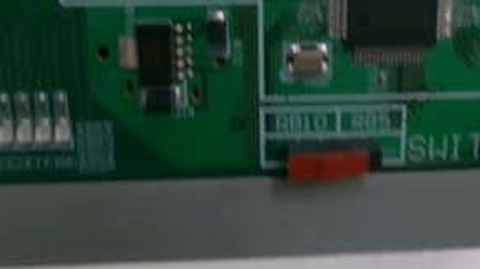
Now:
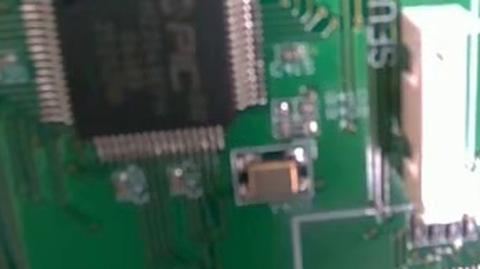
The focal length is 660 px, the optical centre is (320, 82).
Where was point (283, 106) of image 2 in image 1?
out of view
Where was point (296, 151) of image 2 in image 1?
out of view
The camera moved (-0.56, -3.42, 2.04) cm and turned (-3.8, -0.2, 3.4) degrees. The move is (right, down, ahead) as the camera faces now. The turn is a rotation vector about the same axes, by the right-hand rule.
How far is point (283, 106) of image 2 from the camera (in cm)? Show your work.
In image 1: out of view, so can't triangulate
Estimated depth ≈ 4.2 cm
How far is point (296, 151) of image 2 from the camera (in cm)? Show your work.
In image 1: out of view, so can't triangulate
Estimated depth ≈ 4.3 cm
